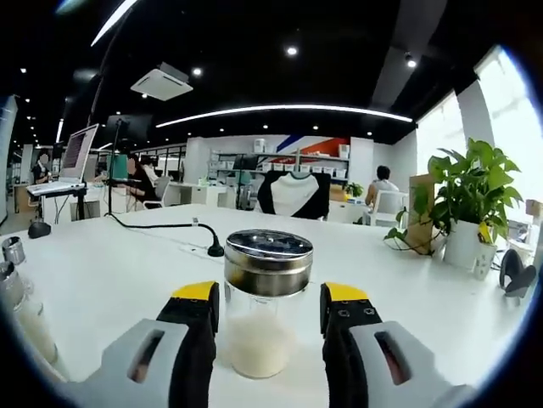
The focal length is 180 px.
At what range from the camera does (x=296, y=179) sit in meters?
1.050

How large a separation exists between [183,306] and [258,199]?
3.493 ft

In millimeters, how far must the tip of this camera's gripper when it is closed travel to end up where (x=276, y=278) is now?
48

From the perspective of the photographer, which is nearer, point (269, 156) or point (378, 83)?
point (378, 83)

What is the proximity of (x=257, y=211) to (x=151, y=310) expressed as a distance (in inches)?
38.07

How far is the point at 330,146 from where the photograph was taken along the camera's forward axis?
15.428 ft

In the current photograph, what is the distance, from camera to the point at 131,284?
0.185 m

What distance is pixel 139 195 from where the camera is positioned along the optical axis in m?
1.811

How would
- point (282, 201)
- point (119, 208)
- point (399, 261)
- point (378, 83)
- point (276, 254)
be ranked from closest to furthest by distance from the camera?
1. point (276, 254)
2. point (399, 261)
3. point (282, 201)
4. point (119, 208)
5. point (378, 83)

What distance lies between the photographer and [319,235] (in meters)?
0.590

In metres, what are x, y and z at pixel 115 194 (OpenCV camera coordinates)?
(-1.699, -0.105, 1.431)

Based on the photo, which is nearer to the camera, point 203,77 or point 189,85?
point 189,85

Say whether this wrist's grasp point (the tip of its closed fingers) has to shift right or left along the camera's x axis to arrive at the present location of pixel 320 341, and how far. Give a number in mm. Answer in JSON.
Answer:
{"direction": "right", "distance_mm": 42}

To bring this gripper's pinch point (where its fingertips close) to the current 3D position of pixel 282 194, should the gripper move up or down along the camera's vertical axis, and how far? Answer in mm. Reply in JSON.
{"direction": "up", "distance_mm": 112}

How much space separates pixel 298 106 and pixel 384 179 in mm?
2246

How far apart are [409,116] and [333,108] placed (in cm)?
180.5

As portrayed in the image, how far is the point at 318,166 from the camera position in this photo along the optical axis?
15.409ft

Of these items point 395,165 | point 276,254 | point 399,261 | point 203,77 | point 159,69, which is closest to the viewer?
point 276,254

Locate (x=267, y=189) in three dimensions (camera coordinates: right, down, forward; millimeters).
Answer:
(-15, -92, 1123)

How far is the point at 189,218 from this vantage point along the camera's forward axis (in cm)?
65.3

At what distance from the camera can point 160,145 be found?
497.2 centimetres

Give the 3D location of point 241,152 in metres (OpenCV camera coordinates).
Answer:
(-0.871, -1.555, 5.261)

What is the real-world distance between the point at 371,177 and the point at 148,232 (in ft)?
16.249

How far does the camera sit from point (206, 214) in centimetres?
76.9

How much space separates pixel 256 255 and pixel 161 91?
360.4 cm

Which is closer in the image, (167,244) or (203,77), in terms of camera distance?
(167,244)

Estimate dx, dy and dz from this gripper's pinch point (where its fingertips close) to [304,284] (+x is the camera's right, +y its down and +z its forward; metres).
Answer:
(0.008, -0.010, -0.035)
